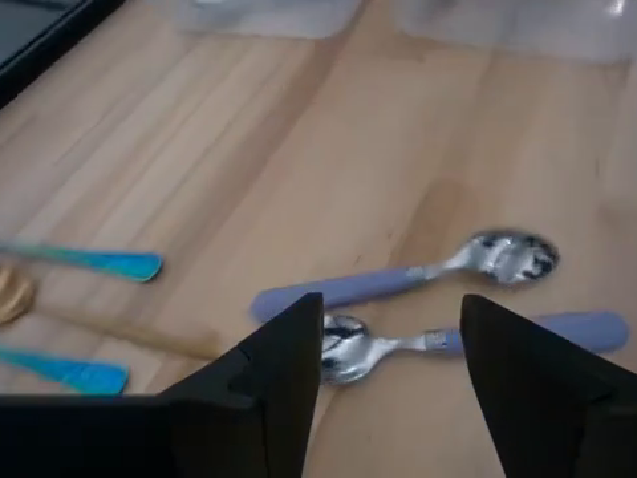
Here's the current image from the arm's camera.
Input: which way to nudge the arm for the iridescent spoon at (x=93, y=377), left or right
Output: Left.
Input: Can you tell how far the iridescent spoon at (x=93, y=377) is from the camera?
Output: 218 millimetres.
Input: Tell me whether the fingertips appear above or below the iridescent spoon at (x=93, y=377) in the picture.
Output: Above.
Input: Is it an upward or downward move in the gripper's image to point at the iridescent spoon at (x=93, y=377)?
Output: Down.
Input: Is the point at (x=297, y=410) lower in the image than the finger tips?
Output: Yes.
